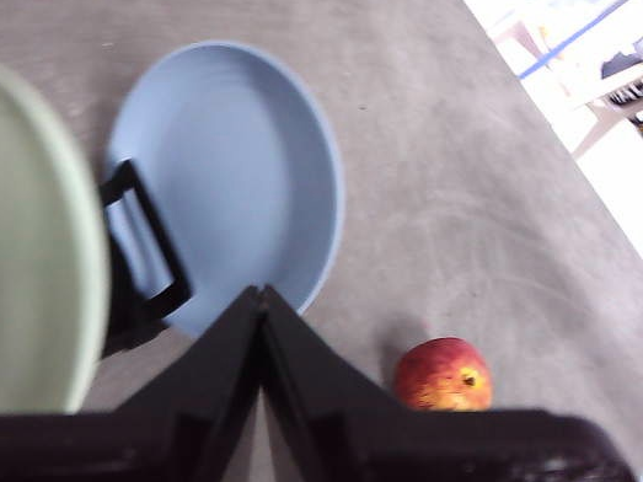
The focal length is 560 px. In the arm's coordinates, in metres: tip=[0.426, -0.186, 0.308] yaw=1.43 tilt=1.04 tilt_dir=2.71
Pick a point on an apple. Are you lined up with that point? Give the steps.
Apple: pixel (445, 374)
Where the gripper would land if it went straight down: (53, 477)
Offset right in the picture ≈ 0.273 m
Offset up in the picture ≈ 0.081 m
Picture right, in the arm's axes = (cos(yaw), sin(yaw)) = (cos(1.43), sin(1.43)) = (0.140, 0.990)
Picture up, in the arm's axes = (-sin(yaw), cos(yaw)) = (-0.990, 0.140)
Move = offset right × picture right + offset up × picture up = 0.273 × (0.140, 0.990) + 0.081 × (-0.990, 0.140) = (-0.042, 0.282) m
Target = tip + move = (0.426, -0.186) + (-0.042, 0.282) = (0.384, 0.096) m
Length of the move = √((-0.042)² + 0.282²) = 0.285 m
Lined up (within 0.02 m)? 0.285 ≥ 0.02, so no
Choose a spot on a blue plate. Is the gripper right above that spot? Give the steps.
Blue plate: pixel (224, 172)
Where the gripper would land if it went straight down: (53, 477)
Offset right in the picture ≈ 0.063 m
Offset up in the picture ≈ 0.185 m
Picture right, in the arm's axes = (cos(yaw), sin(yaw)) = (cos(1.43), sin(1.43)) = (0.140, 0.990)
Picture up, in the arm's axes = (-sin(yaw), cos(yaw)) = (-0.990, 0.140)
Move = offset right × picture right + offset up × picture up = 0.063 × (0.140, 0.990) + 0.185 × (-0.990, 0.140) = (-0.174, 0.088) m
Target = tip + move = (0.426, -0.186) + (-0.174, 0.088) = (0.252, -0.098) m
Length of the move = √((-0.174)² + 0.088²) = 0.195 m
Lined up (within 0.02 m)? 0.195 ≥ 0.02, so no
